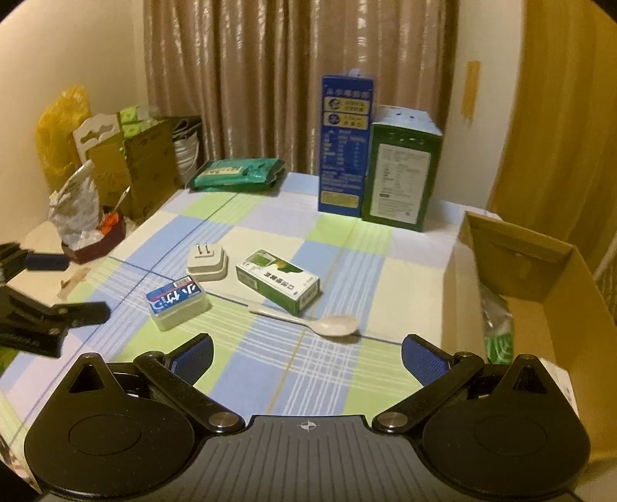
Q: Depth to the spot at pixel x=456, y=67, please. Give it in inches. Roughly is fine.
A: Roughly 37 inches.
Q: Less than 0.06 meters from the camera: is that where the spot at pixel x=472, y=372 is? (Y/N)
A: N.
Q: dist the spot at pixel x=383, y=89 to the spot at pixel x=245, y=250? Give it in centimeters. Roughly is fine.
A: Roughly 117 centimeters.
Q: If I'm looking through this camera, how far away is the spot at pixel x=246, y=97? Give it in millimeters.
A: Roughly 1382 millimeters.
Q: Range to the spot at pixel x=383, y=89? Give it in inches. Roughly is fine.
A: Roughly 46 inches.
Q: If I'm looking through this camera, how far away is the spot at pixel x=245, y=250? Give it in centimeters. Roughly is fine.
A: Roughly 49 centimeters.
